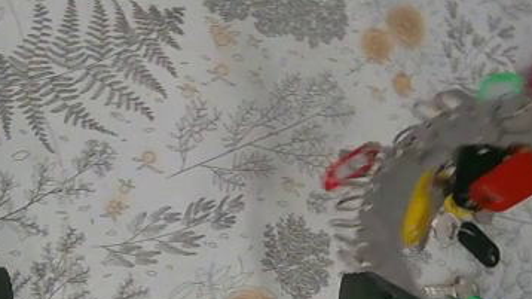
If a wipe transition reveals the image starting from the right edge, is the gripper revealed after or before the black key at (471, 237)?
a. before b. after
b. after
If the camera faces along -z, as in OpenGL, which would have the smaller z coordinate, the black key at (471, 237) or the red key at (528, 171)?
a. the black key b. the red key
a. the black key
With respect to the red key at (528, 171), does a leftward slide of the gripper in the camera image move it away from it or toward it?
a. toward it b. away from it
b. away from it
